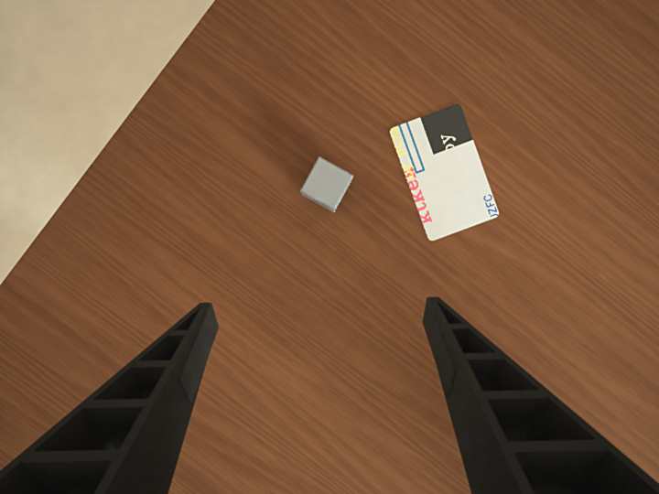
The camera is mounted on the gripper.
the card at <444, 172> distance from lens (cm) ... 23.9
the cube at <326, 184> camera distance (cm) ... 21.5
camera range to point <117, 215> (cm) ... 24.0
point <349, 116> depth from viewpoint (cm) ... 23.9
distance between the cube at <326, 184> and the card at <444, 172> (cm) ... 8.9
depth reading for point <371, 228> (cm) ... 24.1
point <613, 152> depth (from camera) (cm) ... 24.0
